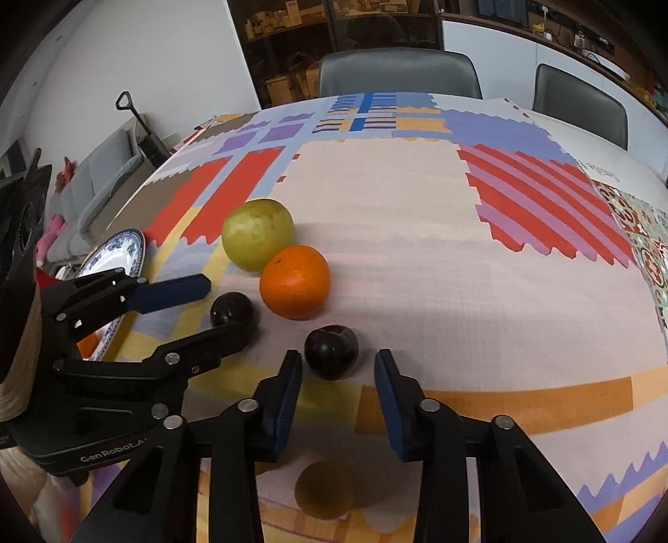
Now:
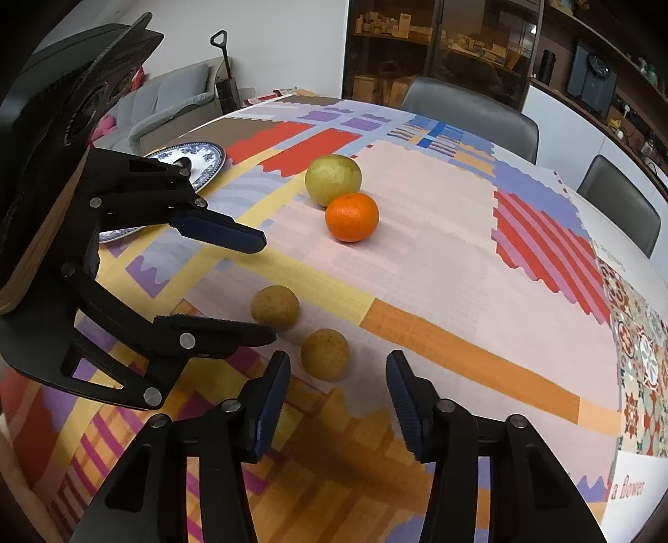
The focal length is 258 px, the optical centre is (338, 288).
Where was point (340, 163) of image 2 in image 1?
[254, 215]
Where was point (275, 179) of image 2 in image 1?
[202, 251]
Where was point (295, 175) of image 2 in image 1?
[221, 236]
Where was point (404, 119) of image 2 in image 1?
[327, 106]
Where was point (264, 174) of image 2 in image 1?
[189, 249]
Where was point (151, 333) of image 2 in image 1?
on the gripper
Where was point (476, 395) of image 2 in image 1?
hidden
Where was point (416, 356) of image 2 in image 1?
hidden
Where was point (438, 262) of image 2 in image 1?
[428, 292]
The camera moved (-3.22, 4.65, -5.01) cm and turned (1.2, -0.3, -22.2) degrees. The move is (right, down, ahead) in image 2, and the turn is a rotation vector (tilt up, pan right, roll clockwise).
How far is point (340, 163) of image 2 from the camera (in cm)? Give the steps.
Match in image 1: (254, 215)
Lens distortion: too large to triangulate
Estimated depth: about 19.6 cm
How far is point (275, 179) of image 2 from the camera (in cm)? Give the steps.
Match in image 1: (202, 251)
Lens distortion: too large to triangulate
Estimated depth: about 25.8 cm
